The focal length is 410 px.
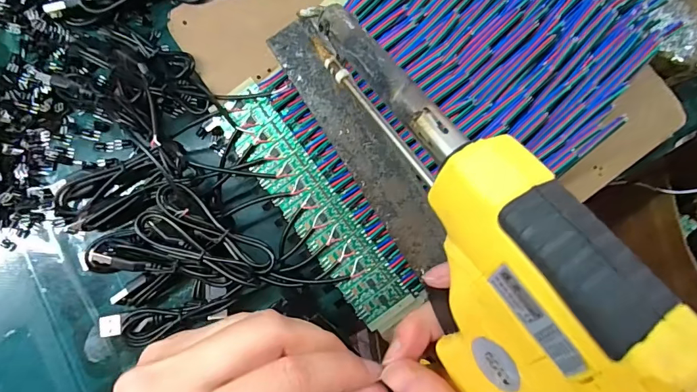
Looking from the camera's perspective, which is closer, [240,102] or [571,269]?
[571,269]

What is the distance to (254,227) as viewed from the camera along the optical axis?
0.905 ft

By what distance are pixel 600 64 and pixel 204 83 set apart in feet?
0.76

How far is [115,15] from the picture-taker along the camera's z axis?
0.28m

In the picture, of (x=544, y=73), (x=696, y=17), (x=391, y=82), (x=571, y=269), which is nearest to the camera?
(x=571, y=269)

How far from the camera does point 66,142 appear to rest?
0.870 feet

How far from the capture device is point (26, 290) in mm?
252

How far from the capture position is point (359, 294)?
9.66 inches

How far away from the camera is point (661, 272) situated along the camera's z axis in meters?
0.55

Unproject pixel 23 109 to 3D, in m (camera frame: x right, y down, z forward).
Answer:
(-0.206, -0.055, 0.259)

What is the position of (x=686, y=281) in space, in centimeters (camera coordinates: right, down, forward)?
(42.4, 10.8, 51.5)

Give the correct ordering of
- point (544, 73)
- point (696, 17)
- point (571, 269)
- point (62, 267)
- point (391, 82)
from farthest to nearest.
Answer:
point (696, 17)
point (62, 267)
point (544, 73)
point (391, 82)
point (571, 269)

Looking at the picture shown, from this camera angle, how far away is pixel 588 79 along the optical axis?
0.23m

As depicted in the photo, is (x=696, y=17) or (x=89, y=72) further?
(x=696, y=17)

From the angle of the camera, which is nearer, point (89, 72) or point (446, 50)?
point (446, 50)

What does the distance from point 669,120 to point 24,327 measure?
1.451ft

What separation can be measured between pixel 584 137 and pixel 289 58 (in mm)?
173

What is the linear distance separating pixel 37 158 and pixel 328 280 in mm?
199

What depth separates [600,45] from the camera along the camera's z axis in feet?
0.75

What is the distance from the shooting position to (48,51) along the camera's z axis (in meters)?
0.27

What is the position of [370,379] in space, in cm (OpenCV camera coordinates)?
(0.8, 7.0, 15.8)

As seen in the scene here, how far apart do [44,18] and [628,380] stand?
356mm

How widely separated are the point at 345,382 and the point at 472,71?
0.596 ft
